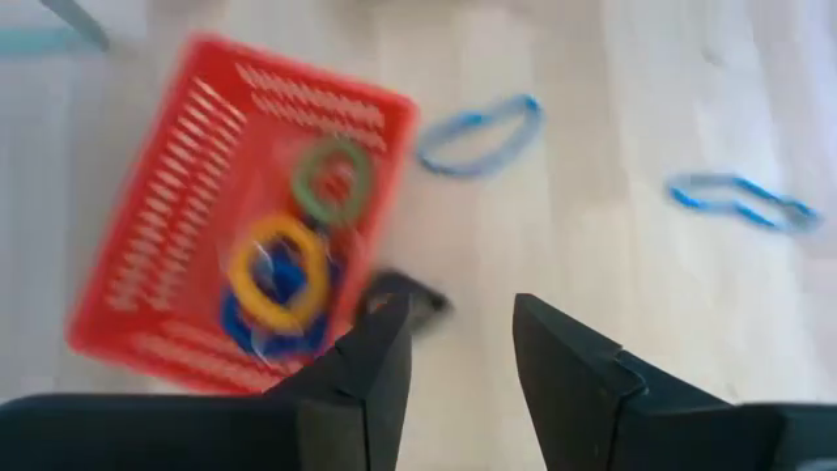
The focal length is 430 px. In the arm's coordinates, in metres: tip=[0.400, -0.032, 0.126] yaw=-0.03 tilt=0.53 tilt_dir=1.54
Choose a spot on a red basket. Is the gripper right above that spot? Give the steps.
Red basket: at (249, 98)
Where the gripper would land: (442, 315)
Gap right in the image: about -0.107 m
Gap up in the image: about 0.116 m
Image right, in the arm's axes = (cos(yaw), sin(yaw)) = (cos(-0.03), sin(-0.03)) = (1.000, -0.030)
Image up, in the arm's axes = (-sin(yaw), cos(yaw)) = (0.030, 1.000)
Move = gap right * image right + gap up * image up = -0.107 * (1.000, -0.030) + 0.116 * (0.030, 1.000) = (-0.104, 0.119) m
New position = tip + move = (0.400, -0.032) + (-0.104, 0.119) = (0.296, 0.087) m
Length of the move = sqrt((-0.104)^2 + 0.119^2) = 0.158 m
Lined up (within 0.02 m)? 0.158 >= 0.02, so no
